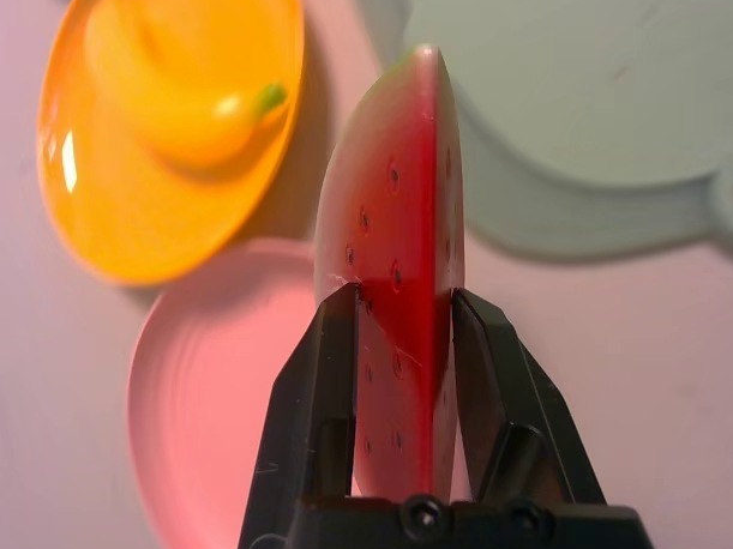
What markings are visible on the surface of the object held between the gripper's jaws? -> It has small, dark, seed-shaped markings scattered over its surface.
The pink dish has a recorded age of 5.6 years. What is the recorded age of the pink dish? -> The recorded age of the pink dish is 5.6 years.
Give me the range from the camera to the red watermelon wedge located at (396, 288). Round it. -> 0.12 meters
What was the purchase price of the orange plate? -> The photo cannot show its price.
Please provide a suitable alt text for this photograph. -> A black gripper holds a red watermelon wedge above a table set with orange, pink and grey-green items.
